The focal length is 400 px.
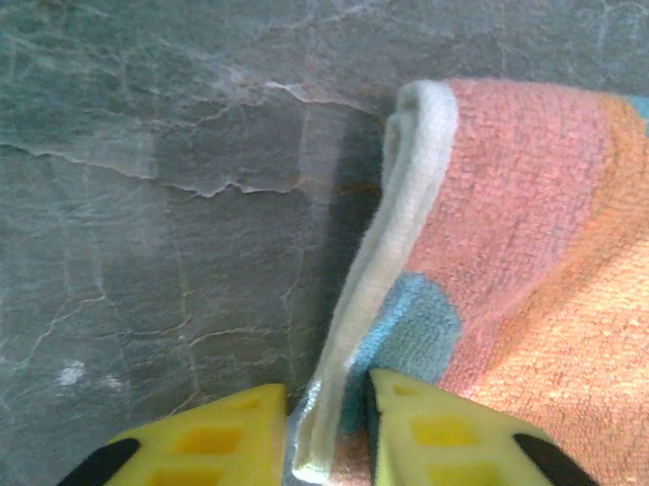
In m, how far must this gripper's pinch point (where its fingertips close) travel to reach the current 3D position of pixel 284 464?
0.02

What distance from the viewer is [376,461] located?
0.07 metres

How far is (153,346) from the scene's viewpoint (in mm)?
86

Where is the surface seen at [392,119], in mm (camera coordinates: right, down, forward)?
(15, -25, 81)

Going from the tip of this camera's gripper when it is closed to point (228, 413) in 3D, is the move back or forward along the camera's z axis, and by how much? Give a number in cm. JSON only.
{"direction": "back", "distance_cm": 2.0}

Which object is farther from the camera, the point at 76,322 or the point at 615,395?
the point at 615,395

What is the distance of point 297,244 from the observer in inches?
3.48

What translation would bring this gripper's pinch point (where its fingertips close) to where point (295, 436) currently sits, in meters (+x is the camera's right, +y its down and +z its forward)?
(-0.007, 0.013, 0.005)

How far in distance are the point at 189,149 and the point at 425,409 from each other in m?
0.07

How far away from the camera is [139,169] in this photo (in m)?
0.08

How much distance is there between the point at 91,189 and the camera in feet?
0.25

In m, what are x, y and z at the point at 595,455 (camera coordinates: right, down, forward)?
(0.081, 0.062, 0.116)

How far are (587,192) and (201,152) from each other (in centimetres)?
8.0

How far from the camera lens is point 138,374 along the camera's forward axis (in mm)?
87

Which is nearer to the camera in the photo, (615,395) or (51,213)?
(51,213)

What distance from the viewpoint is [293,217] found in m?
0.09

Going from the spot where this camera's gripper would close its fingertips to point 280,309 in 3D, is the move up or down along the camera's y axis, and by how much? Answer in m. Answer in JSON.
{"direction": "up", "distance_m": 0.020}

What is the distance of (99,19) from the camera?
0.07 meters

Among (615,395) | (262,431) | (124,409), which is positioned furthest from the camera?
(615,395)

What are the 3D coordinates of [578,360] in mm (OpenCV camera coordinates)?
(69, 31, 105)

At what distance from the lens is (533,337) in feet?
0.33

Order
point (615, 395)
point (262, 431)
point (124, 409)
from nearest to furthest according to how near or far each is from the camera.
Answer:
point (262, 431) < point (124, 409) < point (615, 395)

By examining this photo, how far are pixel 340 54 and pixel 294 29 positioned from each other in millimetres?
10

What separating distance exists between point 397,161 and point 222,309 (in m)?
0.05

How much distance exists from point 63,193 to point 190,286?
30 mm

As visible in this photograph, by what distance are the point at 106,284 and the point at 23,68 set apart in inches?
1.66
